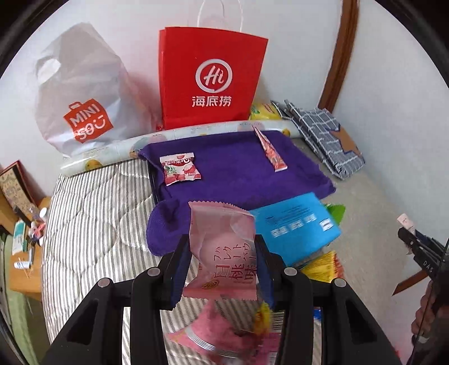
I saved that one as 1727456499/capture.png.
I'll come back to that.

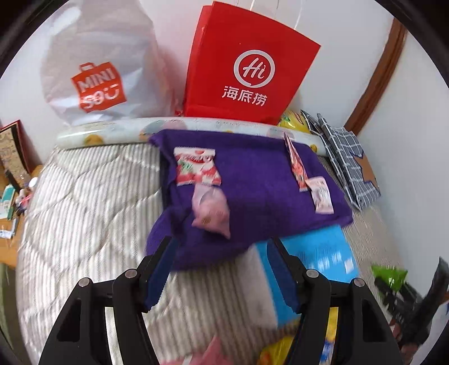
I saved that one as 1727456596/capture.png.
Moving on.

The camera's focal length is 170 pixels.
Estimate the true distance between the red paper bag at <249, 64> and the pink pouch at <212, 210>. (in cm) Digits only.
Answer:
27.3
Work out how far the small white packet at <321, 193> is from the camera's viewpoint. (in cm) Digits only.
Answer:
28.5
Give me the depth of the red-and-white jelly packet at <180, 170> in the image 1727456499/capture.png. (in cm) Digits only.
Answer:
29.5
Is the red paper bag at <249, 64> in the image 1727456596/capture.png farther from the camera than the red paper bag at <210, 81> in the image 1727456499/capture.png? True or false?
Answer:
False.
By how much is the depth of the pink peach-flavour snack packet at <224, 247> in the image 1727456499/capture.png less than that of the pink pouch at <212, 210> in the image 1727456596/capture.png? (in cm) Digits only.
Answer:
9.8
